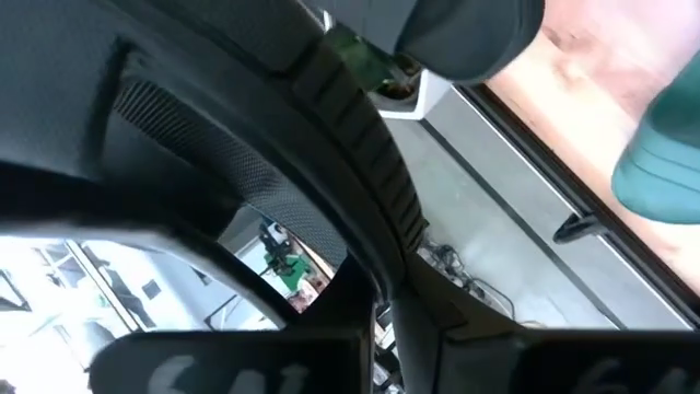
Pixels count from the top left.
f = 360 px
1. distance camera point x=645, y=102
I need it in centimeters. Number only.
30.6
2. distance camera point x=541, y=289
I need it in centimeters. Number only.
241.2
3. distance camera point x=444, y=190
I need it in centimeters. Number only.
251.5
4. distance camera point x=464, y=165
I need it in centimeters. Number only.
214.1
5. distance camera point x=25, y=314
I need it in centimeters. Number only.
284.7
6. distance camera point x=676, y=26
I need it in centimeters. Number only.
26.1
